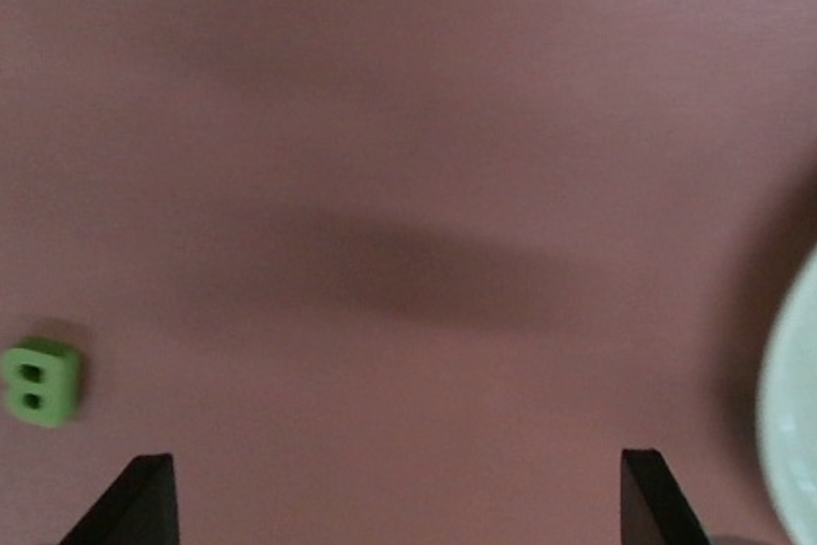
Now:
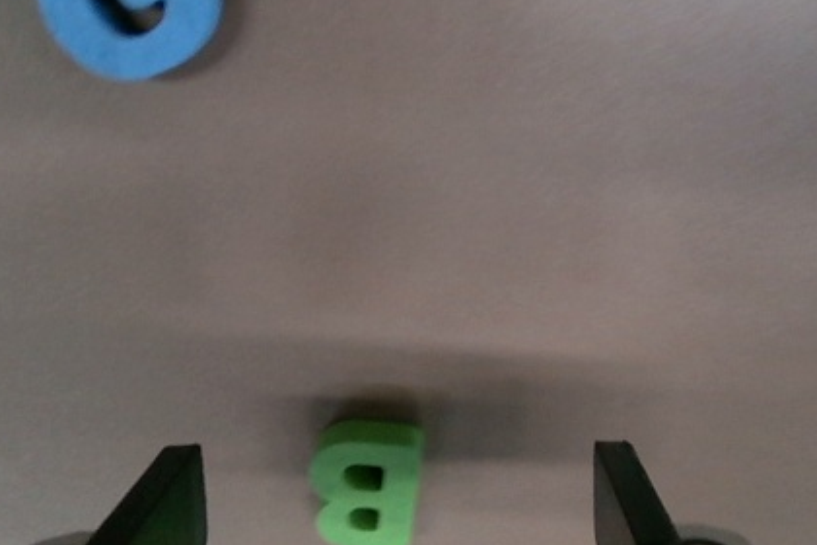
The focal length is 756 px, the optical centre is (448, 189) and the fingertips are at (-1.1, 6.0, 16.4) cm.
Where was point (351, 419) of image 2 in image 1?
[35, 337]
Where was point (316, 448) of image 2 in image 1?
[5, 350]
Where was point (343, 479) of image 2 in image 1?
[18, 372]
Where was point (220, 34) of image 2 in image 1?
out of view
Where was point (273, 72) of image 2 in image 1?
out of view
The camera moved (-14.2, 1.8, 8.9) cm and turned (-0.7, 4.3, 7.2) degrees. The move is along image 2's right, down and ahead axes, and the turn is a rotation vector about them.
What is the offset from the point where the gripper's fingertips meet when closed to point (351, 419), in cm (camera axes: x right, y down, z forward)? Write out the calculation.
In image 1: (35, 337)
Lens distortion: small
With the camera's turn undone = (35, 337) rotated by (0.7, -4.3, -7.2) degrees = (-18, 390)
Parallax in x = -18 − 351 = -369 px
Pixels from centre = -18 − 448 = -466 px
Depth = (focal length × move right − pixels from centre × move ahead) / parallax = (756 × (-14.2) − (-466) × 8.9) / (-369) = (-10735.2 − (-4147.4)) / (-369) = -6587.8 / (-369) = 17.9 cm
Right of the camera = (x − centre x) × depth / focal length = (351 − 448) × 17.9 / 756 = -2.3 cm
Down from the camera = (y − centre y) × depth / focal length = (419 − 189) × 17.9 / 756 = 5.4 cm
From the fingertips = (right, down, depth) − fingertips = (-2.3, 5.4, 17.9) − (-1.1, 6.0, 16.4) = (-1.2, -0.6, 1.5) cm
Would closing now pinch that exact spot? maybe
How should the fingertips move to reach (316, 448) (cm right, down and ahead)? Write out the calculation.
In image 1: (5, 350)
Lens distortion: small
With the camera's turn undone = (5, 350) rotated by (0.7, -4.3, -7.2) degrees = (-48, 408)
Parallax in x = -48 − 316 = -364 px
Pixels from centre = -48 − 448 = -496 px
Depth = (focal length × move right − pixels from centre × move ahead) / parallax = (756 × (-14.2) − (-496) × 8.9) / (-364) = (-10735.2 − (-4414.4)) / (-364) = -6320.8 / (-364) = 17.4 cm
Right of the camera = (x − centre x) × depth / focal length = (316 − 448) × 17.4 / 756 = -3.0 cm
Down from the camera = (y − centre y) × depth / focal length = (448 − 189) × 17.4 / 756 = 6.0 cm
From the fingertips = (right, down, depth) − fingertips = (-3.0, 6.0, 17.4) − (-1.1, 6.0, 16.4) = (-1.9, 0.0, 1.0) cm
Would closing now pinch that exact spot? maybe
